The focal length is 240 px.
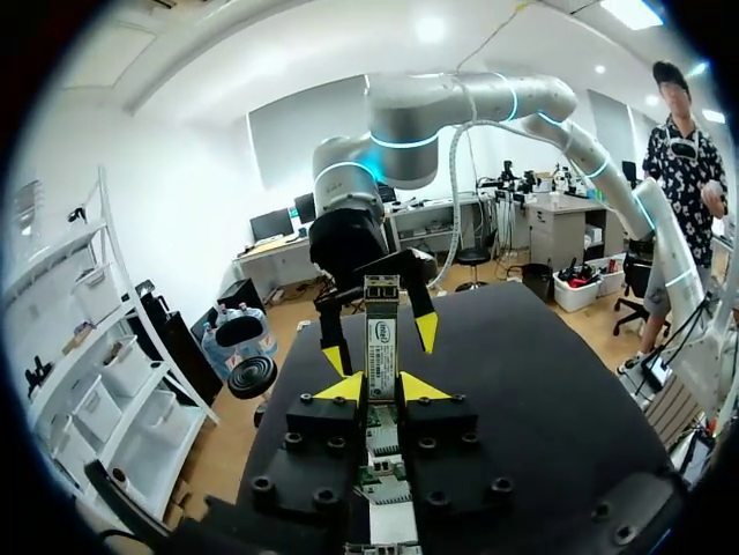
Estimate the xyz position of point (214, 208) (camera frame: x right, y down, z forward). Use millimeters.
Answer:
(-1908, -848, 2216)

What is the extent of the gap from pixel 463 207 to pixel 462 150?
0.75 metres

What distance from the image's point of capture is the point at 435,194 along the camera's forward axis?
108.45 inches

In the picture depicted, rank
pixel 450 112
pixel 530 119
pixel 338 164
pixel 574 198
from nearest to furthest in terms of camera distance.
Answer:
pixel 450 112
pixel 338 164
pixel 530 119
pixel 574 198

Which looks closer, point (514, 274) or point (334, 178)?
point (334, 178)

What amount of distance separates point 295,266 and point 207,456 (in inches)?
104.87

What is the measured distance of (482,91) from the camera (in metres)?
0.25

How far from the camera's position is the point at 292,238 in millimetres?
2622

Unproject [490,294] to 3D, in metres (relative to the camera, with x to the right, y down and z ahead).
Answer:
(0.311, 0.033, 0.641)

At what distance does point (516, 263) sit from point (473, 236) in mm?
621

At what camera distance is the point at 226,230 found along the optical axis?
2449 millimetres

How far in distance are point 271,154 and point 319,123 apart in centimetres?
73.4

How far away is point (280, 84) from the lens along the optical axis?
6.454 feet

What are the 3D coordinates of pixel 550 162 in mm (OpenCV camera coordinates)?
(2219, -1573, 2318)

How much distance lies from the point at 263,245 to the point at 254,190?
0.84 metres

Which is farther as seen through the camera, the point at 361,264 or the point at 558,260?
the point at 558,260

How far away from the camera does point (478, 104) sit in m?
0.26

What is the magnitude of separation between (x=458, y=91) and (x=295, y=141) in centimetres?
301.0

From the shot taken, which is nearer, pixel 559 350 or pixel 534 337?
pixel 559 350

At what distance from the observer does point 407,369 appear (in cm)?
46.8

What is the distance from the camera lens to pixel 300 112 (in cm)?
239.6

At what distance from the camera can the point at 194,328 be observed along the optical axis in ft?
5.59

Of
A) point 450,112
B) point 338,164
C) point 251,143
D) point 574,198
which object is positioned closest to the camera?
point 450,112
